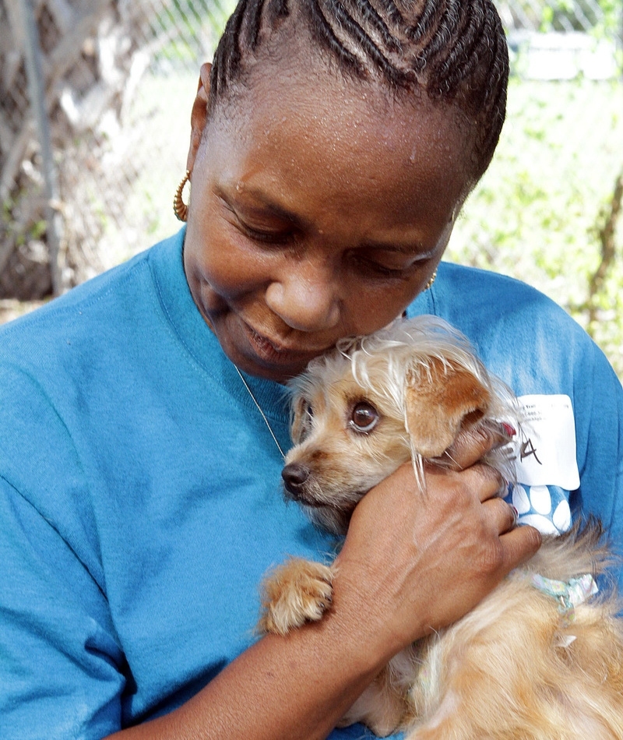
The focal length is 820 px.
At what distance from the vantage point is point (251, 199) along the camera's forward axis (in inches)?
66.3

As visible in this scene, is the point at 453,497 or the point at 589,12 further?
the point at 589,12

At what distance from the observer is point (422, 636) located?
206 centimetres

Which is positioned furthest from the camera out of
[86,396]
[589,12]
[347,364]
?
[589,12]

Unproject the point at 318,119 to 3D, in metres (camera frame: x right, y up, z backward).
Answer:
(0.01, 0.49, -1.59)

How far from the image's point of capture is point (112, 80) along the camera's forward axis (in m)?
7.21

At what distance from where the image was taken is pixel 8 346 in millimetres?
1937

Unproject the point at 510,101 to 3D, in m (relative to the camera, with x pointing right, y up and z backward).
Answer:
(1.65, 2.23, -6.80)

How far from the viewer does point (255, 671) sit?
1.75 metres

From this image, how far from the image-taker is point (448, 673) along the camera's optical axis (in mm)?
2176

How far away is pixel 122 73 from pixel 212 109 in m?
5.98

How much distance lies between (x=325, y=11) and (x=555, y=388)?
1268 millimetres

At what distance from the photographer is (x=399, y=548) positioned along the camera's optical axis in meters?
1.94

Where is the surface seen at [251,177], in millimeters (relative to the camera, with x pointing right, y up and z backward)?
(-123, 393, -1670)

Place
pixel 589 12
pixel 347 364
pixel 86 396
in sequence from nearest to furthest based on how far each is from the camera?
pixel 86 396 → pixel 347 364 → pixel 589 12

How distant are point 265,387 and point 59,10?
5.98 m

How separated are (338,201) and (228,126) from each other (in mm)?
310

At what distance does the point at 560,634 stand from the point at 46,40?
6.67 meters

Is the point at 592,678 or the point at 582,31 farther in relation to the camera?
the point at 582,31

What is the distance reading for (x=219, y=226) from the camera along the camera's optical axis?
180 centimetres

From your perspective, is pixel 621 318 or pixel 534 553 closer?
pixel 534 553

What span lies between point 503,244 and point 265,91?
5494 mm

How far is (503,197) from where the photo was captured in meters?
6.88
